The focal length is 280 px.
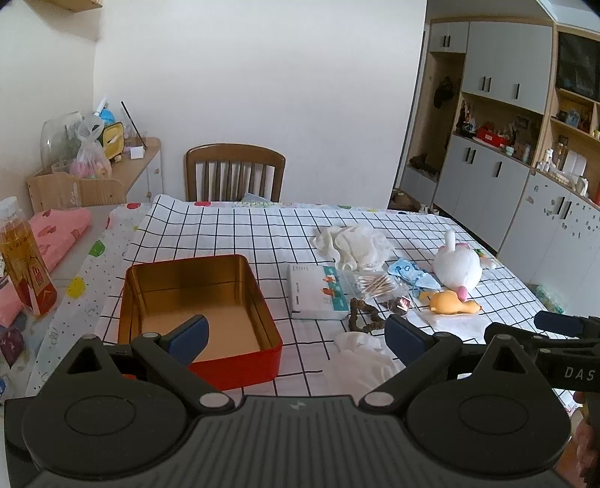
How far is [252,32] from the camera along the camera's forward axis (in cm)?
95.5

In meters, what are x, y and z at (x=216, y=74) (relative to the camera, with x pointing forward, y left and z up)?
(1.028, 0.357, 0.771)

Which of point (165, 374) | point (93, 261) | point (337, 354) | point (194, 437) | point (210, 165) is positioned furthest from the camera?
point (210, 165)

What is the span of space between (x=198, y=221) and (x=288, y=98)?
2.871 ft

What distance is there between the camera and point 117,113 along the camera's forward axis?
967mm

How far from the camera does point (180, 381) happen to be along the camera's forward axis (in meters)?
0.065

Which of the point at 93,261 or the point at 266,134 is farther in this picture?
the point at 266,134

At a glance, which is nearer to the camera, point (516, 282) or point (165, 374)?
point (165, 374)

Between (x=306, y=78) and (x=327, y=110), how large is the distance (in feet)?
0.648

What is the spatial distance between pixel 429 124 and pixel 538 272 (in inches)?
84.30

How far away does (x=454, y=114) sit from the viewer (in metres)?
2.290

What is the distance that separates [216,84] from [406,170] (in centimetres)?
267.1

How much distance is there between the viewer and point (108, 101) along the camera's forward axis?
0.930m

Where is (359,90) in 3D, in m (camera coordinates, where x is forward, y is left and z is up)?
(1.225, -0.315, 0.799)

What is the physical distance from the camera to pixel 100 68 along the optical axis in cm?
82.5

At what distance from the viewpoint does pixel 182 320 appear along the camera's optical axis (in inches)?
15.03

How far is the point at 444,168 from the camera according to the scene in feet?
8.257

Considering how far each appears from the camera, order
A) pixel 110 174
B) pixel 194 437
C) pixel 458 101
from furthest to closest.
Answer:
pixel 458 101 → pixel 110 174 → pixel 194 437

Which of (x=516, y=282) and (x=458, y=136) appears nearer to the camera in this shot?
(x=516, y=282)

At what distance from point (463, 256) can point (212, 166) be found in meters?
1.120

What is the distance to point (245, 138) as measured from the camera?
4.038 ft

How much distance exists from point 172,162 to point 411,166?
2.753 meters

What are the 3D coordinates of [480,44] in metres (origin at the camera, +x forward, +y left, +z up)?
(1.660, -1.723, 1.928)
